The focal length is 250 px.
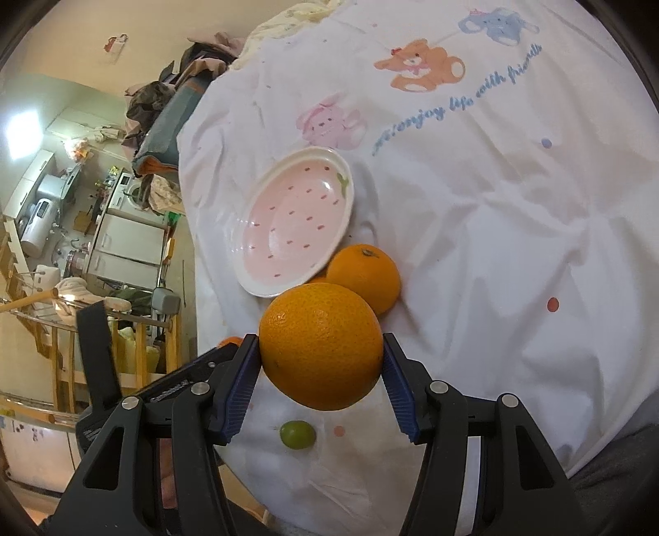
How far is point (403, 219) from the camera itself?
0.21 meters

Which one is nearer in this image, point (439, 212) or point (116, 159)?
point (439, 212)

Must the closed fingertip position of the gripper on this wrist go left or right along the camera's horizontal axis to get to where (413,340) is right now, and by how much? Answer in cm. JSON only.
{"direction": "right", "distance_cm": 7.1}

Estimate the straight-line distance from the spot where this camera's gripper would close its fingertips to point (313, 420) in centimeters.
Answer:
13.4

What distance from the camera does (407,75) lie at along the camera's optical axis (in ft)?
0.78

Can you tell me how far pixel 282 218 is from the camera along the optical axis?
335 mm

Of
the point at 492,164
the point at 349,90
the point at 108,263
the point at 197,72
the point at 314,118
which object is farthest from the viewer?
the point at 108,263

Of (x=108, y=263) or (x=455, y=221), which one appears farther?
(x=108, y=263)

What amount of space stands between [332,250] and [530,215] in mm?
178

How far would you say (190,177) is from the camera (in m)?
0.49

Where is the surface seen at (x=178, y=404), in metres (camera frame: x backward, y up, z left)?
(-0.064, -0.041, 0.045)

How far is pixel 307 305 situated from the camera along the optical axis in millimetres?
103

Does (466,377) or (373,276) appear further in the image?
(373,276)

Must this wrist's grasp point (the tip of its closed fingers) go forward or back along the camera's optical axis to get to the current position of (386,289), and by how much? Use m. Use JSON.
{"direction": "forward", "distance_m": 0.060}

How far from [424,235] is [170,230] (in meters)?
2.80

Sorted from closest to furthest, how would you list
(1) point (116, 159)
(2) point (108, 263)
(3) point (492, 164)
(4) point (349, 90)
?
(3) point (492, 164) < (4) point (349, 90) < (2) point (108, 263) < (1) point (116, 159)

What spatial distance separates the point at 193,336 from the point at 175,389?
1576 millimetres

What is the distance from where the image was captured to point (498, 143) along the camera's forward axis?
0.16 metres

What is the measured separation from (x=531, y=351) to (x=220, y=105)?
0.78m

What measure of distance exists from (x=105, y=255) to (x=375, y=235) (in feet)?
8.59

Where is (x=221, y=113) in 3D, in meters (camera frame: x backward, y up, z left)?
(-0.542, 0.429, 0.261)

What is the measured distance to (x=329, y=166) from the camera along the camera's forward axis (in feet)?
0.95

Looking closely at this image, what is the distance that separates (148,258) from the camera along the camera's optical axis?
2.20 m

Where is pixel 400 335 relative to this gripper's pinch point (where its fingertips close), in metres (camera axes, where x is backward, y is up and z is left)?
(-0.064, -0.012, -0.064)

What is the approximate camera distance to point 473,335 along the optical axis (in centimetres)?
14.9

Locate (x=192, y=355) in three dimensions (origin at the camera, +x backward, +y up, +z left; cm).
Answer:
(-146.8, -53.1, 84.2)

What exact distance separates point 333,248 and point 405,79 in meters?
0.24
